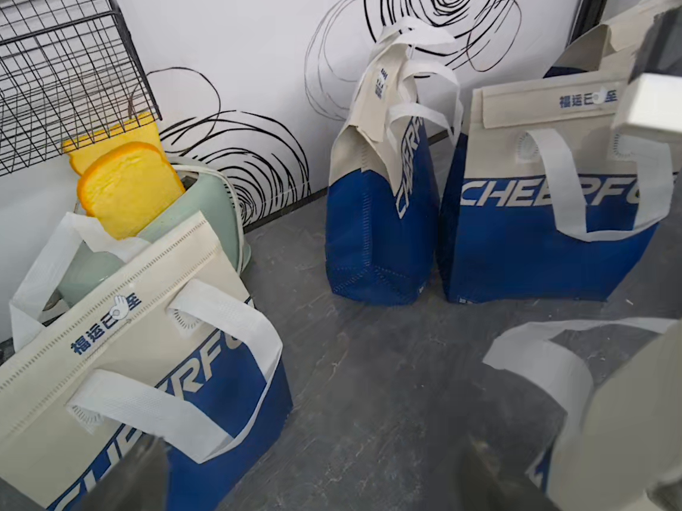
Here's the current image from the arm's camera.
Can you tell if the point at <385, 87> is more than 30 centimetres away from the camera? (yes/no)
yes
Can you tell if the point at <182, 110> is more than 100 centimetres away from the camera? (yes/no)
no
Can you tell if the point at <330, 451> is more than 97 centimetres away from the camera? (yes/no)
no
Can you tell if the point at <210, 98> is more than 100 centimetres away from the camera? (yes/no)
no
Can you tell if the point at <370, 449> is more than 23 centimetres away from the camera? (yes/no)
yes
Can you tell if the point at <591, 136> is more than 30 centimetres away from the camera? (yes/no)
yes
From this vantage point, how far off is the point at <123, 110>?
about 48.9 centimetres
